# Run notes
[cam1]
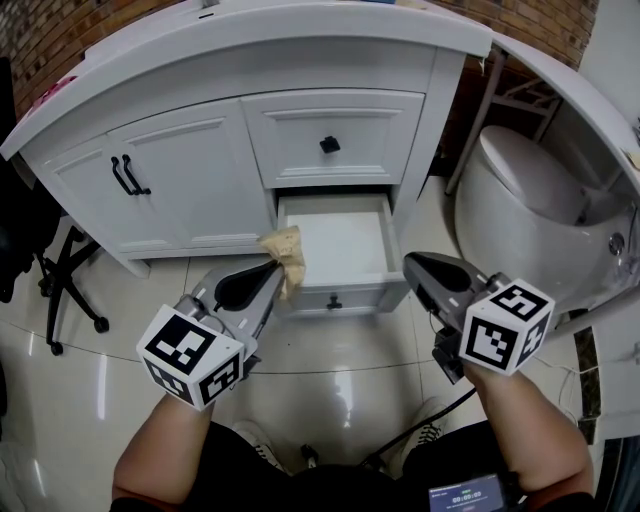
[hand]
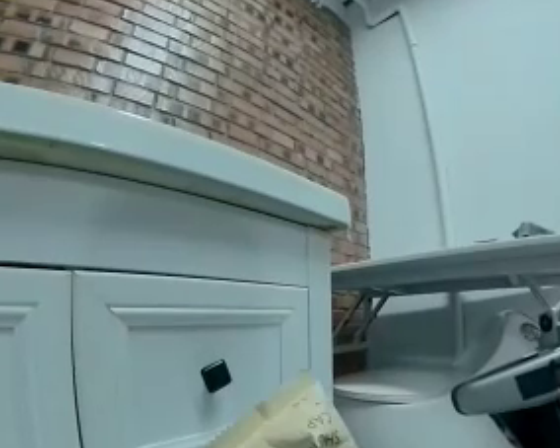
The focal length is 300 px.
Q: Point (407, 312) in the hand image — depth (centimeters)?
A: 106 cm
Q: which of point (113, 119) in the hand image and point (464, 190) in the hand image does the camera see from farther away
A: point (464, 190) in the hand image
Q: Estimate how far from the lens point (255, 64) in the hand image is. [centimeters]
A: 116 cm
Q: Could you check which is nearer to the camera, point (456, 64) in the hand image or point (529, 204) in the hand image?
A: point (529, 204) in the hand image
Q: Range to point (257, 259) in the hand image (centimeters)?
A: 37 cm
